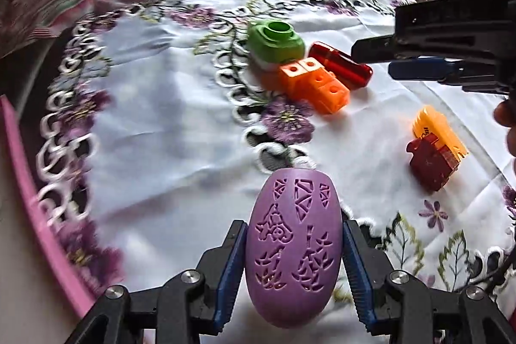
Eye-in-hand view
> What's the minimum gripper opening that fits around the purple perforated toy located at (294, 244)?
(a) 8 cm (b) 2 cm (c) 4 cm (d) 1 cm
c
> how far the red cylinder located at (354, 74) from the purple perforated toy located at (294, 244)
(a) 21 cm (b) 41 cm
a
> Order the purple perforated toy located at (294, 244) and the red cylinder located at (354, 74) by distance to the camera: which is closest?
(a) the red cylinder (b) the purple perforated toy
b
